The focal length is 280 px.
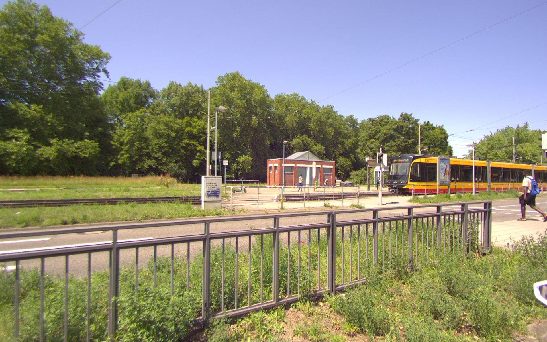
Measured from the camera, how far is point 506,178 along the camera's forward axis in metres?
31.2

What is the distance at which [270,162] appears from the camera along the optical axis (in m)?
34.1

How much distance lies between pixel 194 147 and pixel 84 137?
18.9 meters

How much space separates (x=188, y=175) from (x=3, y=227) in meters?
44.0

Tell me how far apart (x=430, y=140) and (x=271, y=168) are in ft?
162

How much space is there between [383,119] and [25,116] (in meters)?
63.3

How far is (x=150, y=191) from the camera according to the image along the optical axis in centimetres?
1852

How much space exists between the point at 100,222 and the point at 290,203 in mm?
8371

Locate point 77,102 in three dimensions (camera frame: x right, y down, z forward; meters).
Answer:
(-28.55, -9.81, 40.39)

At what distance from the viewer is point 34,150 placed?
31.9 m

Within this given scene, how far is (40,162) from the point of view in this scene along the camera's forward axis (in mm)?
33689

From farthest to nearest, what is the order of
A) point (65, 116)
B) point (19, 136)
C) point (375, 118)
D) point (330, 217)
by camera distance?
point (375, 118) > point (65, 116) > point (19, 136) > point (330, 217)

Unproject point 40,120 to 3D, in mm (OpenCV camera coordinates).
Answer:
(-28949, -6167, 34525)

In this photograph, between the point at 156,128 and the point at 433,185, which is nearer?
the point at 433,185

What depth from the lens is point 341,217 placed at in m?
10.7

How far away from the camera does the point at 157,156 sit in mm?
46385

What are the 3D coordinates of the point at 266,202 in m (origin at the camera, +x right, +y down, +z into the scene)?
(-0.48, 1.48, 14.61)

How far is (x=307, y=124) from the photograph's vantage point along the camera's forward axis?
70412 mm

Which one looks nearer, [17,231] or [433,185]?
[17,231]

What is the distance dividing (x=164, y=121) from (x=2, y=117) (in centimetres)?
2074

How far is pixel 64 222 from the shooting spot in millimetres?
8459

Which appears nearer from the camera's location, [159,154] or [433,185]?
[433,185]

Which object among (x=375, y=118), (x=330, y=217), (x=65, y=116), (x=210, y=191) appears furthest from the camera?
(x=375, y=118)
